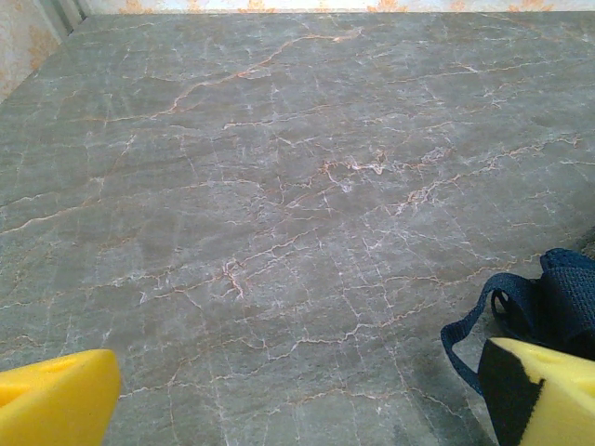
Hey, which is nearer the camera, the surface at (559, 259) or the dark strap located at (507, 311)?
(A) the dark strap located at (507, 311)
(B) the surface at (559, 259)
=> B
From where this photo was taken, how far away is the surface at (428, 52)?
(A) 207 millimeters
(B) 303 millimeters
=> B
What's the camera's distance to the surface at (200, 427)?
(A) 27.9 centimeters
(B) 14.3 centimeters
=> B
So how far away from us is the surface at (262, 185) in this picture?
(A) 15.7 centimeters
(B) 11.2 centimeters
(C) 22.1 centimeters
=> C
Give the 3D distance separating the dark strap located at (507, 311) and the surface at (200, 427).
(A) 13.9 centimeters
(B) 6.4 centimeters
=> A
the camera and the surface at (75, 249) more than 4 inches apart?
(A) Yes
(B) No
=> A
